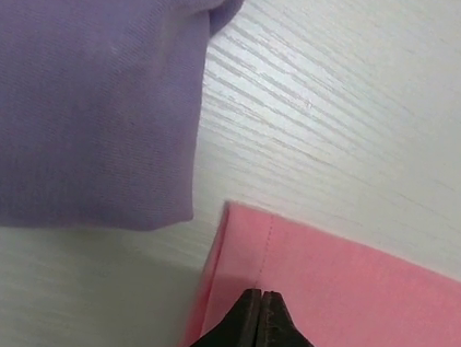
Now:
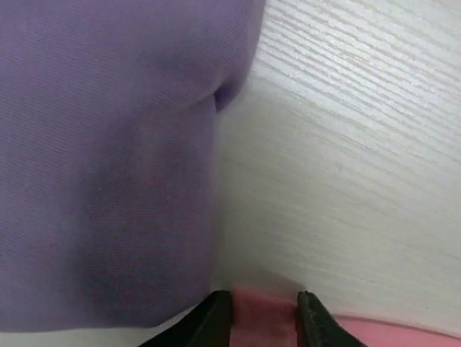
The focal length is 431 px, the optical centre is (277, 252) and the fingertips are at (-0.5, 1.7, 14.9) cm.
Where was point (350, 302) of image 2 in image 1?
[318, 227]
